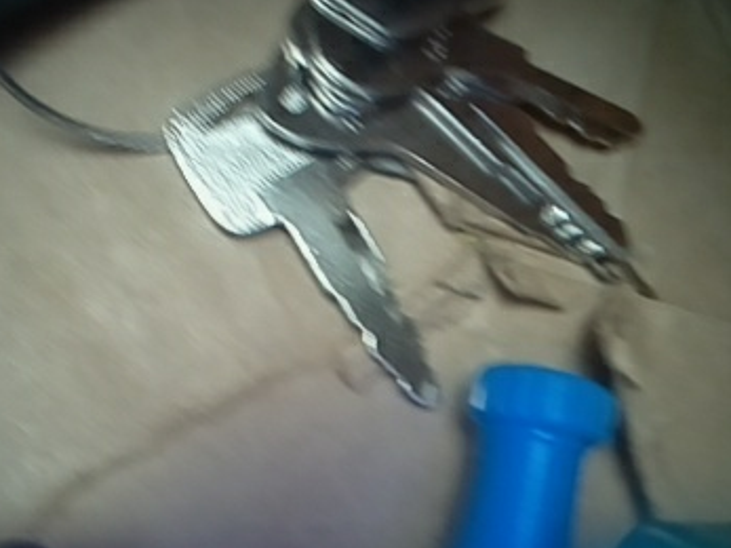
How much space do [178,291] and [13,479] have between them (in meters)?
0.032

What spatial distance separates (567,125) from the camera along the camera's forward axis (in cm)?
10.2

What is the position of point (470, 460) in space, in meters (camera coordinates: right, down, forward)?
(0.014, 0.025, 0.093)

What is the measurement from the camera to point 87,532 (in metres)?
0.082

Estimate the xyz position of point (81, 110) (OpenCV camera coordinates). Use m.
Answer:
(-0.038, -0.022, 0.093)

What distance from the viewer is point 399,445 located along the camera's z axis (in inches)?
3.62

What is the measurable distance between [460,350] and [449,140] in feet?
0.095

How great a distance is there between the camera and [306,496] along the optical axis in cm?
8.8

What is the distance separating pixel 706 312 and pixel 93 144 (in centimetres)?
9.0

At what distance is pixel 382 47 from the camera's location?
3.77 inches

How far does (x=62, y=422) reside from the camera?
0.278 feet

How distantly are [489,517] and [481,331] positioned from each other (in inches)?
1.05

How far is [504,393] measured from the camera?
0.083 metres

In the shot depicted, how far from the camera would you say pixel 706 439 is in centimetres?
9.9

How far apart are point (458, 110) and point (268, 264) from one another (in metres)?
0.034

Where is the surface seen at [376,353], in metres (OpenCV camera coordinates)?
(0.001, 0.011, 0.094)

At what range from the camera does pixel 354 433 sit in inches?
3.59

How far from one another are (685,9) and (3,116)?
0.100 meters
